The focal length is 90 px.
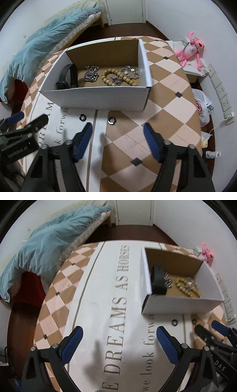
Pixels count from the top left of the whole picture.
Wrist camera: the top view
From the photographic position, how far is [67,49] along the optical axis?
1.095 ft

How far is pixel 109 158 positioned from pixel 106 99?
3.69 inches

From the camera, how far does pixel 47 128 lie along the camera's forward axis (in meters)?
0.159

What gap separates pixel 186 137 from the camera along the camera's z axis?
0.115 meters

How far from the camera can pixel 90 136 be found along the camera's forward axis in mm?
103

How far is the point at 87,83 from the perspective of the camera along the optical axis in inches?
7.85

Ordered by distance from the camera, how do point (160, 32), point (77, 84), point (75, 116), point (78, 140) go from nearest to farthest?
1. point (78, 140)
2. point (75, 116)
3. point (77, 84)
4. point (160, 32)

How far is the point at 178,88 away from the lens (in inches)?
6.36

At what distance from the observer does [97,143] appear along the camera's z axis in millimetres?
137

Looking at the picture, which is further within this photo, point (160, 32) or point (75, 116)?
point (160, 32)

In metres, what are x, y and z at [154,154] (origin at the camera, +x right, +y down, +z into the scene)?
(0.035, 0.050, 0.070)

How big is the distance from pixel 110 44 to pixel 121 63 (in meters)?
0.056

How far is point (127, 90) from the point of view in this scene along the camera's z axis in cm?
9.9

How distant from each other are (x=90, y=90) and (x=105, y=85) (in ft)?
0.282

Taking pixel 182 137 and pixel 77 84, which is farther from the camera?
pixel 77 84

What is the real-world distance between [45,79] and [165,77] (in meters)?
0.249

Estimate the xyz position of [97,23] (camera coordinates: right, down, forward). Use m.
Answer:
(-0.502, -1.897, 1.616)
